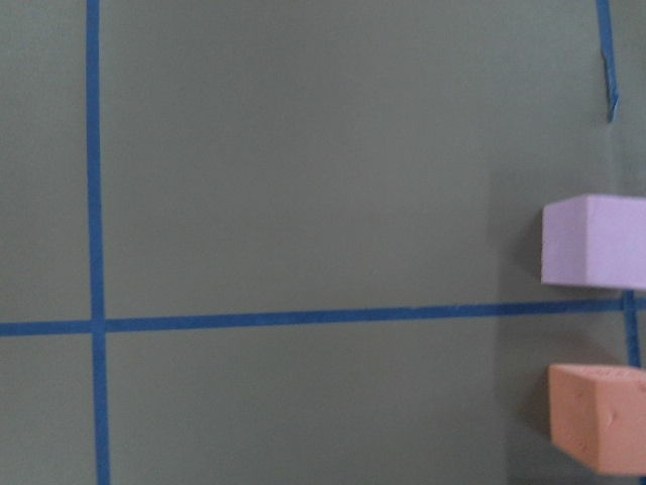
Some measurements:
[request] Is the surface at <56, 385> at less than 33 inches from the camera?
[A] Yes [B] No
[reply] A
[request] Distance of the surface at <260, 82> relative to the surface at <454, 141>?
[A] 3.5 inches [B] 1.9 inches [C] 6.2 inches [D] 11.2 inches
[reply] C
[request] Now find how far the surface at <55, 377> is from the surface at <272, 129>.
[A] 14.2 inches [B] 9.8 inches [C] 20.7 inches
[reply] B
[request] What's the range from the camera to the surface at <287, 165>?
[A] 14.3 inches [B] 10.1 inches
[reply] A
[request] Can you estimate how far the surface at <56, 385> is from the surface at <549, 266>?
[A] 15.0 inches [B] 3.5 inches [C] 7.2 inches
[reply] A
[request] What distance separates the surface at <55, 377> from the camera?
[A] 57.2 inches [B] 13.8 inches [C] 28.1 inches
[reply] B
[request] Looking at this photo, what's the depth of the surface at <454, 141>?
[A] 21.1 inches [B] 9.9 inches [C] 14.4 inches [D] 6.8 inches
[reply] C
